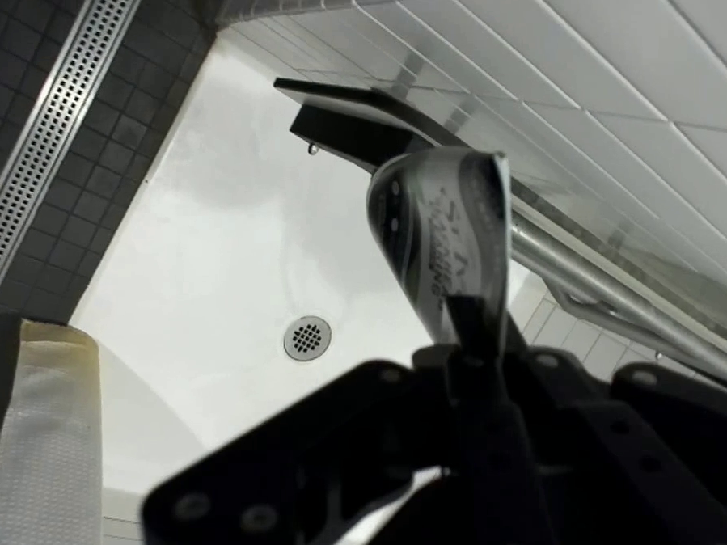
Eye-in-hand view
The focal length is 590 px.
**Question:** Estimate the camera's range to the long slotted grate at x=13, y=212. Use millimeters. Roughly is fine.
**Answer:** It's roughly 1069 mm from the lens.

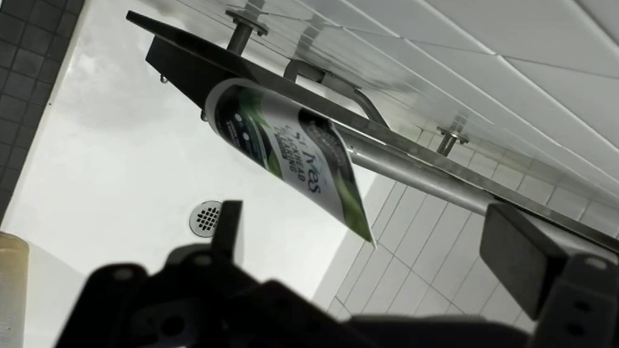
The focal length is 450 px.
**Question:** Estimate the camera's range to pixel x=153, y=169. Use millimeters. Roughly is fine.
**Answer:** It's roughly 1137 mm from the lens.

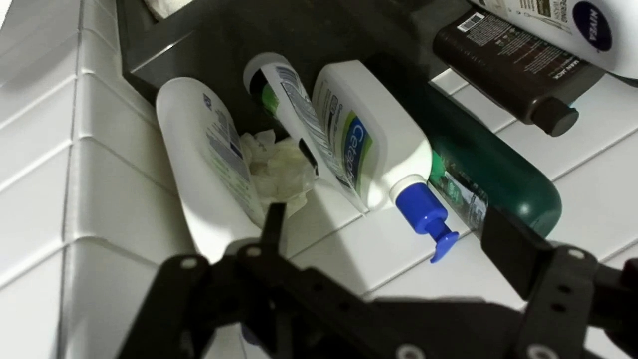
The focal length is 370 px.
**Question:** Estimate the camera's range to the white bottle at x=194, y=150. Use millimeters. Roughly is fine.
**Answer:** It's roughly 240 mm from the lens.

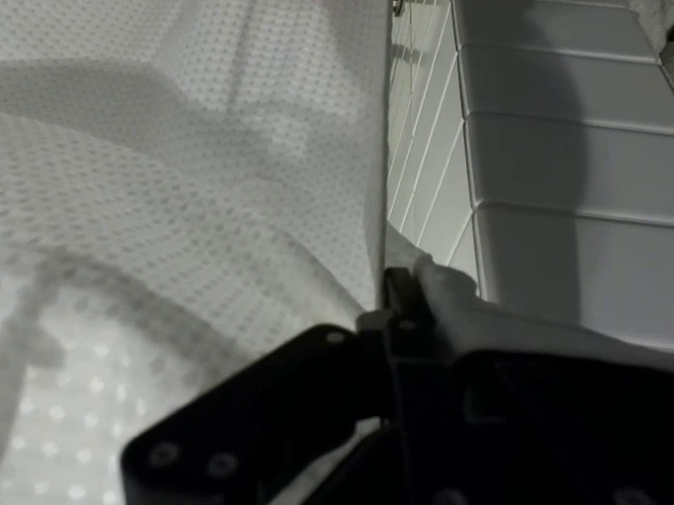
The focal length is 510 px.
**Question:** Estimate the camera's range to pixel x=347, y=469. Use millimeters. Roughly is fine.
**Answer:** It's roughly 85 mm from the lens.

